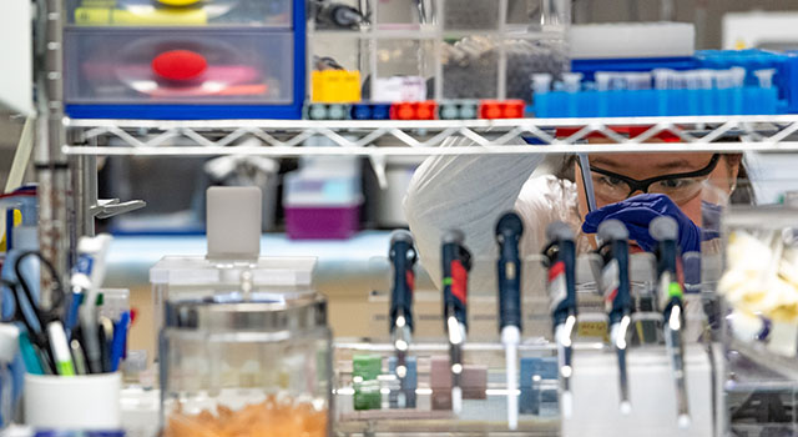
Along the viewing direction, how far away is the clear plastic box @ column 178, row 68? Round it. Roughly 1.4 m.
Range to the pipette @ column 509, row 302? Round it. Roughly 1.3 m.
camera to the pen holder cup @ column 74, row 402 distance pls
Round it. Roughly 1.3 m.
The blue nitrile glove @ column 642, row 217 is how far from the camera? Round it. Roughly 1.6 m.
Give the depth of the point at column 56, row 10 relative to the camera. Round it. Roughly 1.4 m.
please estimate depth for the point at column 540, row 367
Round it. Roughly 1.4 m.
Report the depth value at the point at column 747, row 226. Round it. Roughly 1.4 m.
